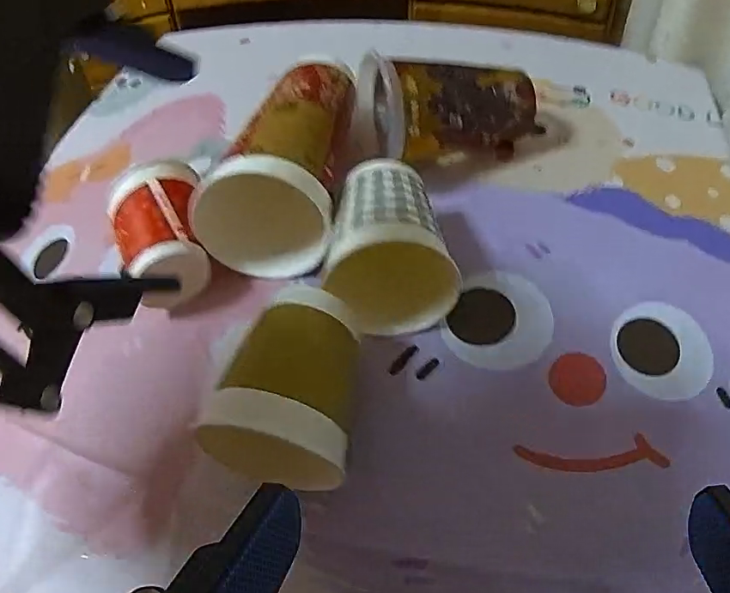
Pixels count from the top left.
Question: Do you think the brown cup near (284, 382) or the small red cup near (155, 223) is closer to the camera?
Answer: The brown cup

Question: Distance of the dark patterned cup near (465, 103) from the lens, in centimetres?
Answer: 36.7 centimetres

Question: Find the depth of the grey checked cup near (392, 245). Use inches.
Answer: 11.4 inches

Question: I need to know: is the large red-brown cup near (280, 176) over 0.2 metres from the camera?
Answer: Yes

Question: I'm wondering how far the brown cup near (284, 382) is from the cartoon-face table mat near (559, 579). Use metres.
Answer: 0.178 metres

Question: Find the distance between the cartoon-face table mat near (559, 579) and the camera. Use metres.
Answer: 0.238 metres

